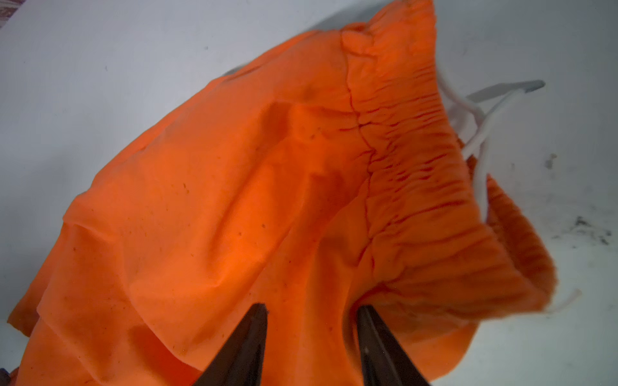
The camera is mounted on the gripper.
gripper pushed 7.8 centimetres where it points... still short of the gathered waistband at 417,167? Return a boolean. false
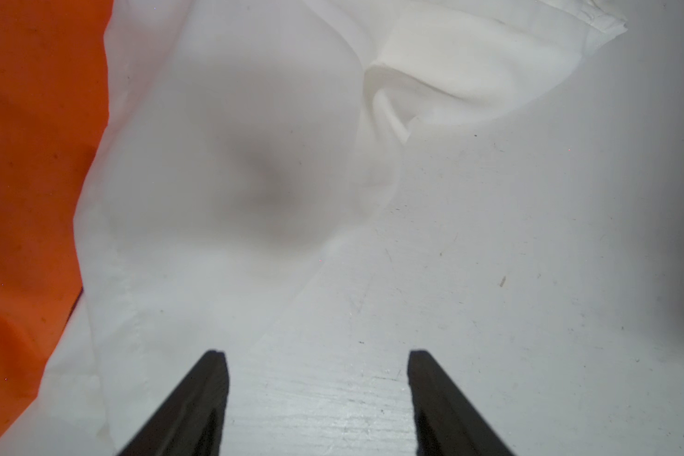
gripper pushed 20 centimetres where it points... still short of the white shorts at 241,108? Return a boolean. false
